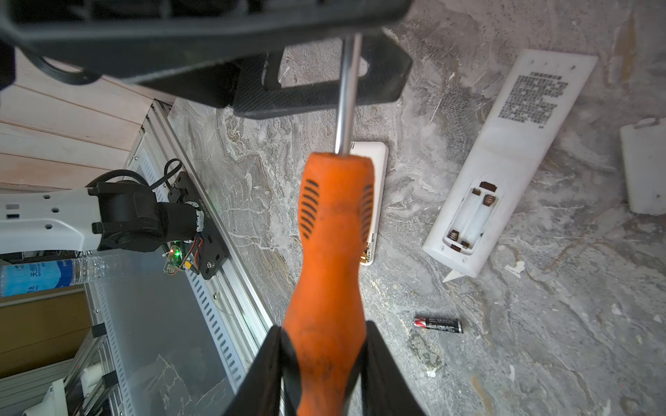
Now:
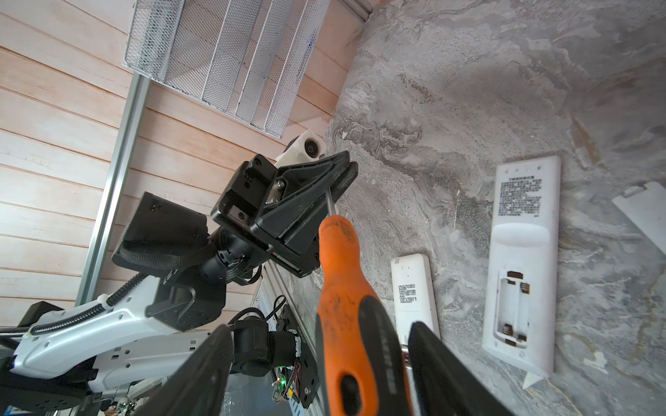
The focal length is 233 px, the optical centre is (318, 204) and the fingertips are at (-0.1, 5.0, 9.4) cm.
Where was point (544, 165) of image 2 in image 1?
[580, 65]
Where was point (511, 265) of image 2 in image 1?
[488, 176]
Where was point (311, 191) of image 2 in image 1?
out of view
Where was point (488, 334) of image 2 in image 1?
[437, 238]
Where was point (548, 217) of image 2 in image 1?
[552, 132]
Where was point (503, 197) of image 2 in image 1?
[513, 95]
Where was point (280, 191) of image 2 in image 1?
out of view
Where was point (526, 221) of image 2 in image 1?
[526, 130]
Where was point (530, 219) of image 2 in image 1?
[531, 130]
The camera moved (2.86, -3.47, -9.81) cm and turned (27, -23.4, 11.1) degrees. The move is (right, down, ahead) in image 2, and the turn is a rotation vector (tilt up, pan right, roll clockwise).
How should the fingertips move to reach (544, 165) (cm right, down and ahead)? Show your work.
In image 1: (580, 65)
Lens distortion: small
With the camera's turn undone = (580, 65) rotated by (-27, 23.4, -11.1) degrees = (767, 65)
Shift in x = 767 - 544 = 223 px
Pixels from centre = 767 - 318 = 449 px
Depth = (focal length · move right - pixels from centre · move ahead) / shift = (233 · 2.86 - 449 · (-9.81)) / 223 = (666.38 - (-4404.69)) / 223 = 5071.07 / 223 = 22.7 cm
Right of the camera ≈ 22.2 cm
Down from the camera ≈ -3.6 cm
From the fingertips = (right, down, depth) - fingertips = (22.2, -3.6, 22.7) - (-0.1, 5.0, 9.4) = (22.3, -8.6, 13.3) cm
Between the fingers? no
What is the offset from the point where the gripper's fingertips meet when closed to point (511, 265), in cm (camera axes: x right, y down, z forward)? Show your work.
In image 1: (488, 176)
Lens distortion: small
With the camera's turn undone = (488, 176) rotated by (-27, 23.4, -11.1) degrees = (718, 240)
Shift in x = 718 - 511 = 207 px
Pixels from centre = 718 - 318 = 400 px
Depth = (focal length · move right - pixels from centre · move ahead) / shift = (233 · 2.86 - 400 · (-9.81)) / 207 = (666.38 - (-3924)) / 207 = 4590.38 / 207 = 22.2 cm
Right of the camera ≈ 18.5 cm
Down from the camera ≈ 5.5 cm
From the fingertips = (right, down, depth) - fingertips = (18.5, 5.5, 22.2) - (-0.1, 5.0, 9.4) = (18.6, 0.5, 12.8) cm
Between the fingers? no
